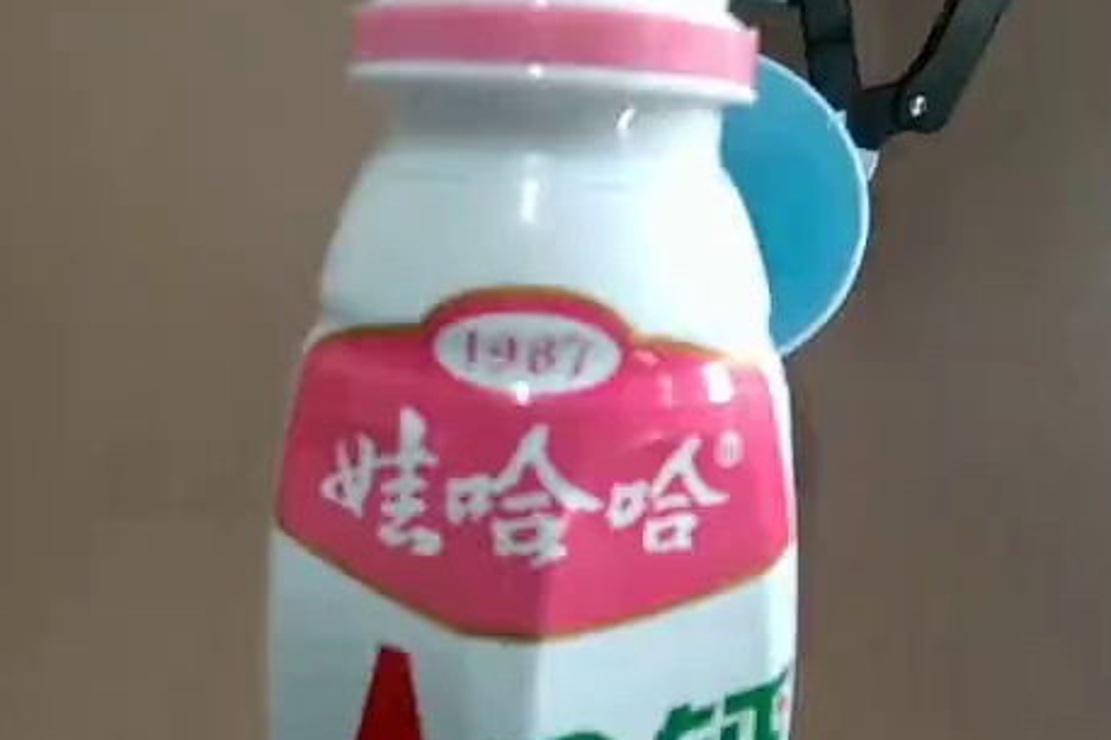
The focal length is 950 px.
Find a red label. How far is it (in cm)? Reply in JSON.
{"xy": [532, 471], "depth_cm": 7.5}
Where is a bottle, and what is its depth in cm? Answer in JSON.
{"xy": [532, 539], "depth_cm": 7.5}
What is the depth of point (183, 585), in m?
0.257
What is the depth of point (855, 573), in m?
0.265
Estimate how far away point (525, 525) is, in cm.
7.5
